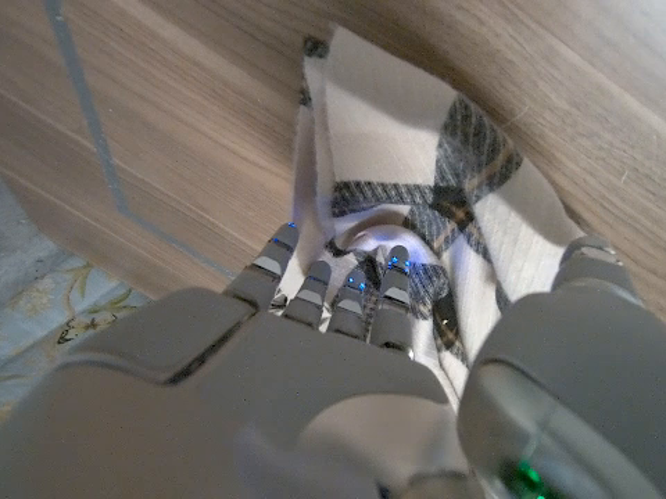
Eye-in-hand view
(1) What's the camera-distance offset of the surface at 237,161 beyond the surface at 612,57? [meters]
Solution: 0.156
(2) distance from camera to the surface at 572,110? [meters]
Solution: 0.146
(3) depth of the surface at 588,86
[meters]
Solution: 0.137
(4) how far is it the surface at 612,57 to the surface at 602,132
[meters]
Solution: 0.033
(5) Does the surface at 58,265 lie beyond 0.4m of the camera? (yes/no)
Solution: Yes.
